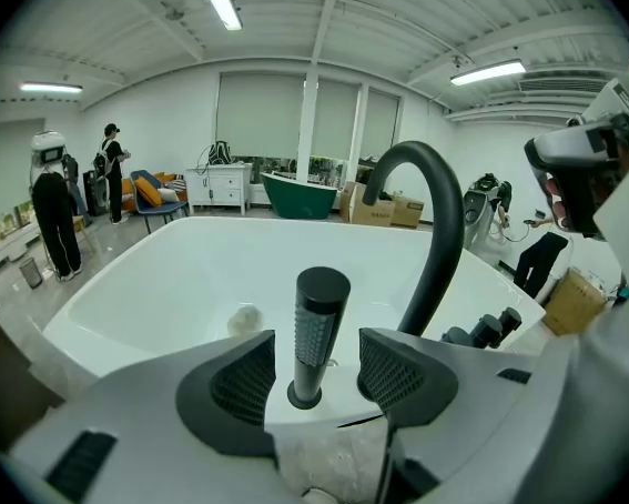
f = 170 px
The distance from the camera to the spot at (358, 270) comes out to 0.9 m.
From the camera's viewpoint, the closer of the spot at (397, 121) and the spot at (193, 116) is the spot at (193, 116).
Checking the spot at (262, 252) against the spot at (247, 193), the farther from the camera turns out to be the spot at (247, 193).
The spot at (334, 396) appears at a camera distance of 0.4 m.
From where the picture was taken, the spot at (332, 167) is about 3.0 m away.
